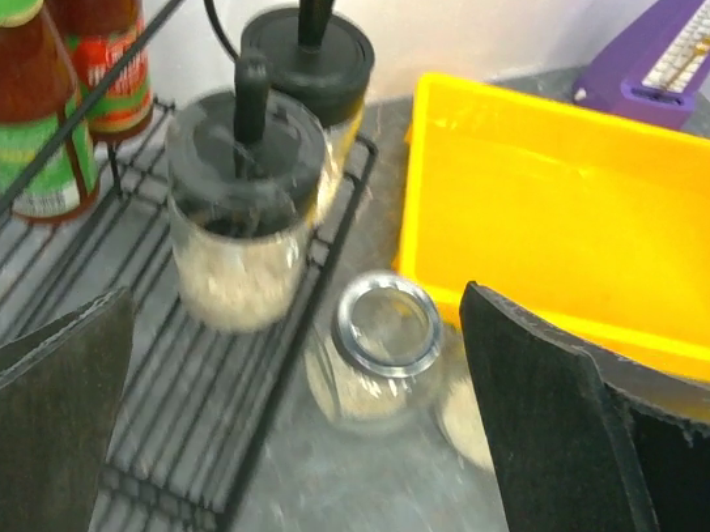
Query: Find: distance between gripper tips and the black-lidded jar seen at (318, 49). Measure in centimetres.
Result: That's about 14.2 centimetres.
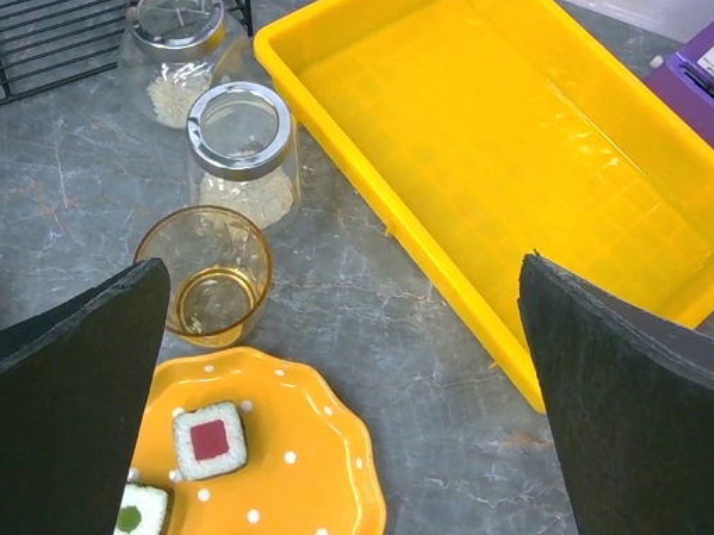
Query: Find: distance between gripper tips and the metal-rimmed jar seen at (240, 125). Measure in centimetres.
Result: That's about 26.6 centimetres.
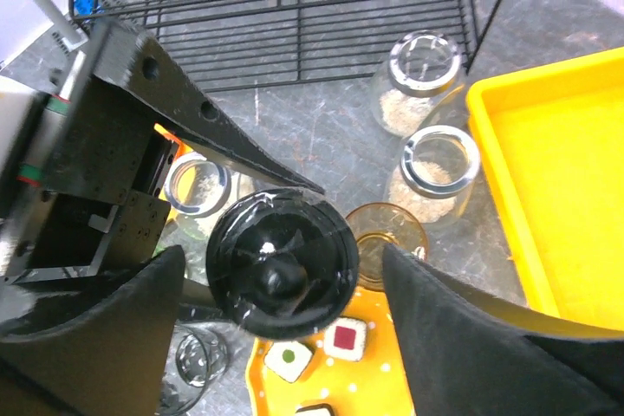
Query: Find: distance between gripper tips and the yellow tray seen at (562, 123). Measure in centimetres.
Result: That's about 44.0 centimetres.
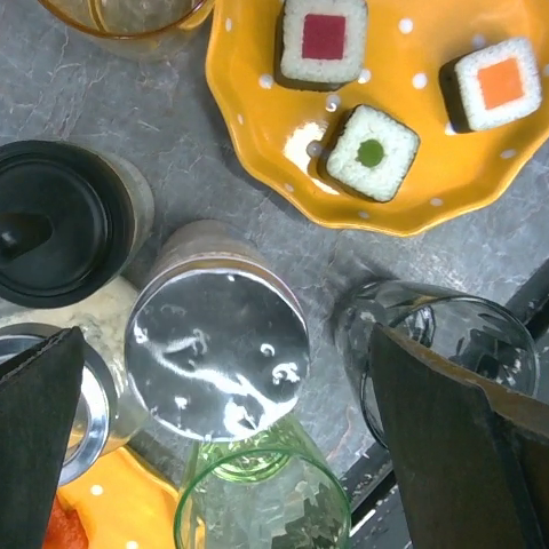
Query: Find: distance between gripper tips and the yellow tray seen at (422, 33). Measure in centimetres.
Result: That's about 21.8 centimetres.
